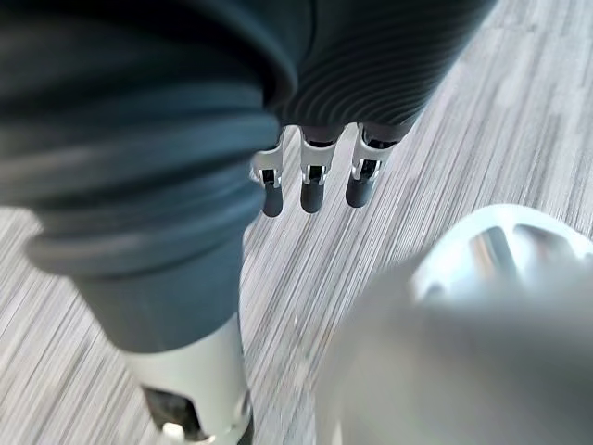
Judging by depth only, is pixel x=436, y=219 nearer to the viewer than pixel x=38, y=109? no
Judging by depth only, is pixel x=368, y=190 nearer to the viewer than pixel x=530, y=82? yes
Along the viewing direction, how far away is pixel x=301, y=232? Round it. 60 cm
What is the true 3D distance from pixel x=440, y=89 to pixel x=244, y=319? Round it. 66 cm
